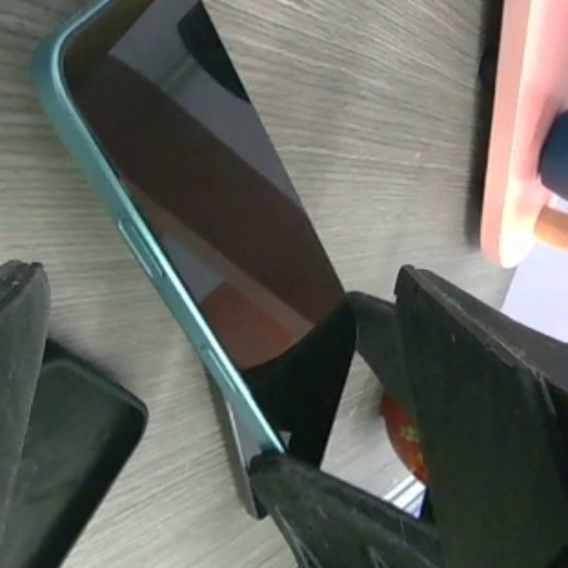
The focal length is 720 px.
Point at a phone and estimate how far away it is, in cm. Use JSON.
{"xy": [142, 90], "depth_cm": 17.0}
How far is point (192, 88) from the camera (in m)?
0.186
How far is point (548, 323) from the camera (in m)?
0.748
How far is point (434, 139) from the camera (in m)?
0.413
